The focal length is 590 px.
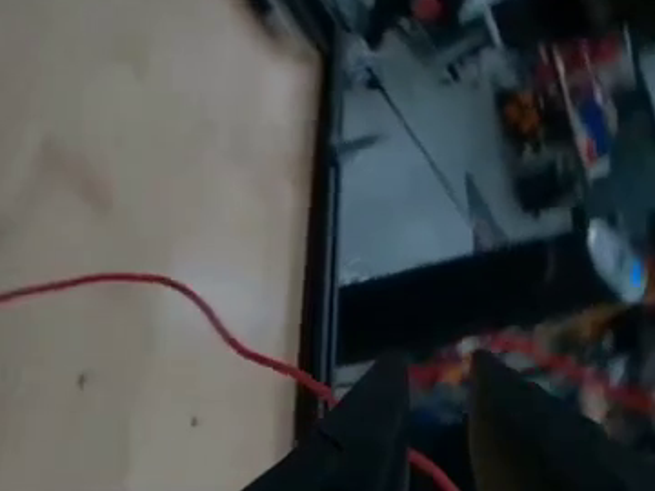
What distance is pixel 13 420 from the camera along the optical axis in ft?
0.788

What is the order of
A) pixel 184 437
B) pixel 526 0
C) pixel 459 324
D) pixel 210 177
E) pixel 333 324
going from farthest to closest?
pixel 459 324
pixel 333 324
pixel 210 177
pixel 184 437
pixel 526 0

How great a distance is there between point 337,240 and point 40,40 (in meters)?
0.250

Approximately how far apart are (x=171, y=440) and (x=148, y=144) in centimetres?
16.6

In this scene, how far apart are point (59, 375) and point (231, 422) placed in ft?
0.375

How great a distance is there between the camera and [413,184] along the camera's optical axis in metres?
3.340

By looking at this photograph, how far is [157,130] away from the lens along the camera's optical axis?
362 mm

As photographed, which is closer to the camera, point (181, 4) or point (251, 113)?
point (181, 4)

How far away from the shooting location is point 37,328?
26.1 cm

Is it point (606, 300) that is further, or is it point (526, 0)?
point (606, 300)

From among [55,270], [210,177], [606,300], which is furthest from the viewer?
[606,300]

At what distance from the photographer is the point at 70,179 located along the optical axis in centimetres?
29.8

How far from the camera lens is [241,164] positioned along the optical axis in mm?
432

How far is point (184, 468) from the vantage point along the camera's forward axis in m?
0.307

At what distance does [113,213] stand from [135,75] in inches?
3.68

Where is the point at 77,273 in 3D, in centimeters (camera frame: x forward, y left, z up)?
(28.6, 11.6, -1.4)

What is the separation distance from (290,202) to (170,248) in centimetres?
14.8

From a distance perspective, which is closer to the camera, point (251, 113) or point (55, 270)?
point (55, 270)

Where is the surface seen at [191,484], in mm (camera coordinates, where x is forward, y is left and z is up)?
(308, 70, -125)

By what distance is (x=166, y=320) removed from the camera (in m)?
0.326

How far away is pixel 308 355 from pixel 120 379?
0.527 feet

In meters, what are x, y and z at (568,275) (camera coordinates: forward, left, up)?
(0.832, -0.351, -0.044)

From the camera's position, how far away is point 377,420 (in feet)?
0.240
